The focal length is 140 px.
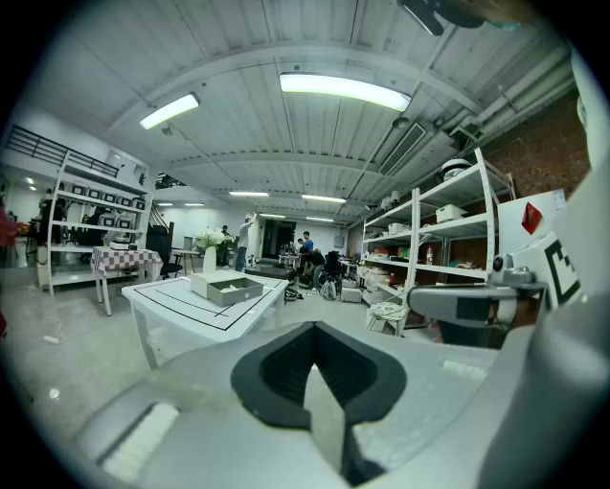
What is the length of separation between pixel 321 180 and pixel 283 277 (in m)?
2.554

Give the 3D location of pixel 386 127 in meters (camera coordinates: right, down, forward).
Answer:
(1.102, -1.624, 1.504)

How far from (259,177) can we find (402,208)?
3333 mm

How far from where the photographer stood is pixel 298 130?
6.185ft

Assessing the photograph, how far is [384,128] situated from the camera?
154.4cm

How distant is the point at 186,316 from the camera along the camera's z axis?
0.336 m

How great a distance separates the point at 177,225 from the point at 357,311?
6503 millimetres

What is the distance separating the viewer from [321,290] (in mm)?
3175

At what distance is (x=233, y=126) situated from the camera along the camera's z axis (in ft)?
5.851

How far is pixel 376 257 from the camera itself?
8.030ft

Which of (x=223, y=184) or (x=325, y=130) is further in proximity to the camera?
(x=223, y=184)

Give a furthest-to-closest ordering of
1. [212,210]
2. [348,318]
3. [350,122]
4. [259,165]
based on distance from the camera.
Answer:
1. [212,210]
2. [259,165]
3. [348,318]
4. [350,122]

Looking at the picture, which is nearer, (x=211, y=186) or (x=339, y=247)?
(x=211, y=186)

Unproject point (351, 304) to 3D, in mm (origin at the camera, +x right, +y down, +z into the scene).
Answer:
(943, 1209, 2700)

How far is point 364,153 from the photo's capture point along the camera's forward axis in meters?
2.162

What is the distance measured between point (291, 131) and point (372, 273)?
2756 mm

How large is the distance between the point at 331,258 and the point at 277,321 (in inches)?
170.01

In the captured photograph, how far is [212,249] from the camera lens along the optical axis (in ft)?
2.374

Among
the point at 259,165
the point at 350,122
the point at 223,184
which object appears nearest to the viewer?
the point at 350,122

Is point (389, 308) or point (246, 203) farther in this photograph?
point (246, 203)

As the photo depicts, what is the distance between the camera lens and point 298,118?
5.390 feet

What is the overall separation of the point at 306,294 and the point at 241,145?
130.35 inches

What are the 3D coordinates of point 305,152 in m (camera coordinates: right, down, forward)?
(0.010, -1.677, 2.397)
